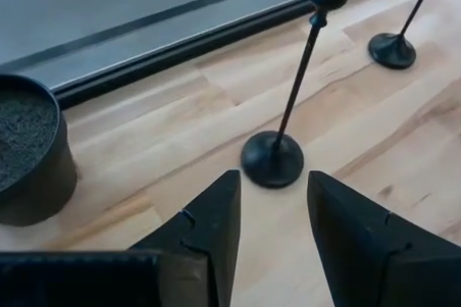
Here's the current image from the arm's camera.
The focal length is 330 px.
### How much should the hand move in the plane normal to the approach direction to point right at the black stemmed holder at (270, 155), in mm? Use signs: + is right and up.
16, -92

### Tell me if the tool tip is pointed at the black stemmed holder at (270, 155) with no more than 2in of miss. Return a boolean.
false

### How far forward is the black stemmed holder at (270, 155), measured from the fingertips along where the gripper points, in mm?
221

